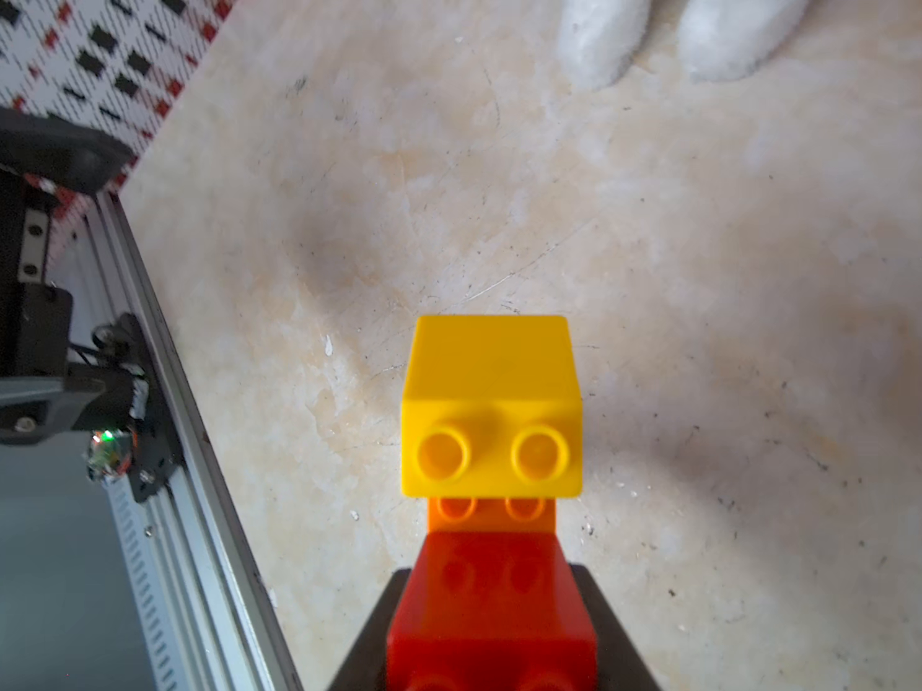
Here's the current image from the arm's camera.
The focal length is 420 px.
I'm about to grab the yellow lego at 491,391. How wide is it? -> 3.2 cm
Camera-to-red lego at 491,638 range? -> 6.1 cm
